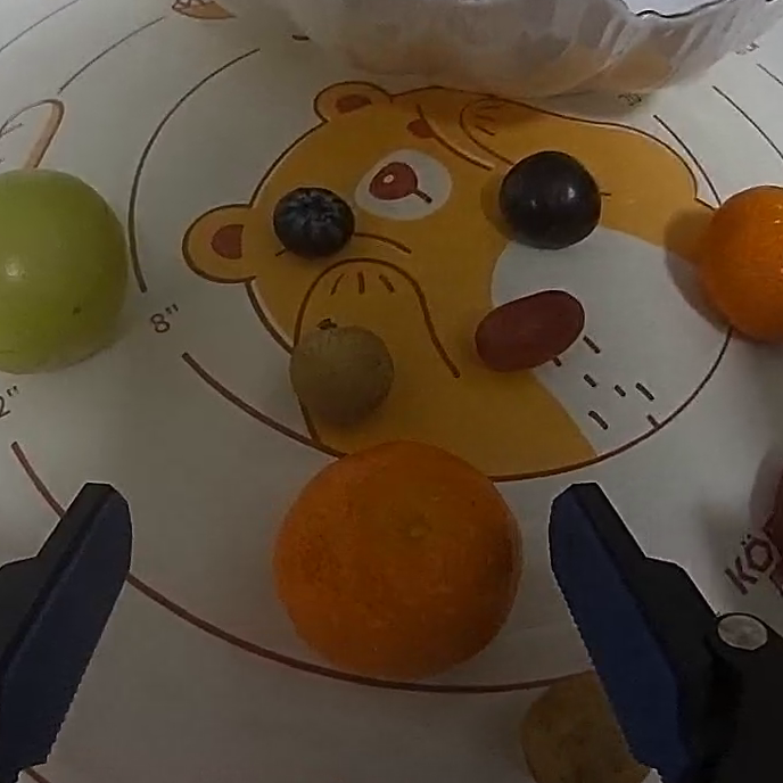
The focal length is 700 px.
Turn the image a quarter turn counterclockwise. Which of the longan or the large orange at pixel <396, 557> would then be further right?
the large orange
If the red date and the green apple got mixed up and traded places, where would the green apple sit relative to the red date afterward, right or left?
right
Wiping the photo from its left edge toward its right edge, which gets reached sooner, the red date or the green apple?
the green apple
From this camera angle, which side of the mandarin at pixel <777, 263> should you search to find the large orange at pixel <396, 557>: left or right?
left
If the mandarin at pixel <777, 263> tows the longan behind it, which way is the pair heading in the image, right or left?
right
